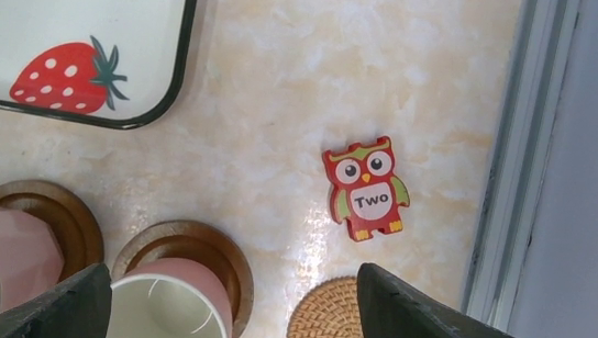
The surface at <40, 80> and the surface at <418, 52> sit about 28.5 centimetres from each other.
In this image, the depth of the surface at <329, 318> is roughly 35.9 centimetres.
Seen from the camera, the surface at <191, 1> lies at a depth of 34.3 centimetres.
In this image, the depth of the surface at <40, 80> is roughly 34.5 centimetres.
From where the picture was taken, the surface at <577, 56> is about 38.4 centimetres away.
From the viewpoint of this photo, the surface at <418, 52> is 37.4 centimetres away.
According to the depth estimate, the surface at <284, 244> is 36.2 centimetres from the camera.
